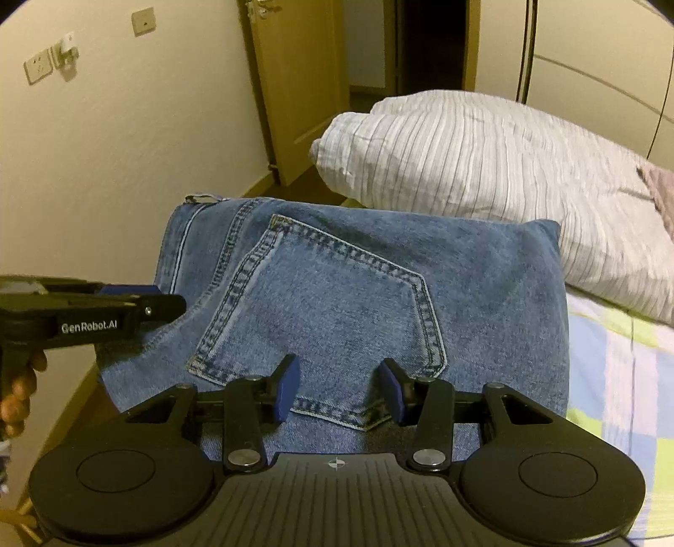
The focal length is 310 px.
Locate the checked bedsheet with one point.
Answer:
(623, 378)

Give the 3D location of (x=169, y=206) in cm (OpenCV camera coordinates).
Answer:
(-65.6, -33.6, 106.1)

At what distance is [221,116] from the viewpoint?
1113 millimetres

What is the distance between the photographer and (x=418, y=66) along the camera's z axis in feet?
6.993

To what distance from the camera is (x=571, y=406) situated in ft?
0.875

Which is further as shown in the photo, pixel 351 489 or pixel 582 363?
pixel 582 363

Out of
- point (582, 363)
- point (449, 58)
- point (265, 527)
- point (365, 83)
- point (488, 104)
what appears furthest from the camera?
point (365, 83)

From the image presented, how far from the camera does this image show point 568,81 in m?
1.007

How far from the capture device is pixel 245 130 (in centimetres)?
126.9

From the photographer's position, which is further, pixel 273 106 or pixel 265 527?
pixel 273 106

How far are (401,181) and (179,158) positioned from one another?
984 millimetres

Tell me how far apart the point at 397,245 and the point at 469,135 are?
1.354ft

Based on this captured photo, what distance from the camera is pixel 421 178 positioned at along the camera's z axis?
41.7cm

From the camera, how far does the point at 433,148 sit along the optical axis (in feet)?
1.408

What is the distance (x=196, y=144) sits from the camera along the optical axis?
106.9 centimetres

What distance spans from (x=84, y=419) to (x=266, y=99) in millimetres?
1560

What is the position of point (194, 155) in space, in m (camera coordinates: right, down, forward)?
(-0.577, -0.555, 1.079)

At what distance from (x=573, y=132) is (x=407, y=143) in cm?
51.2
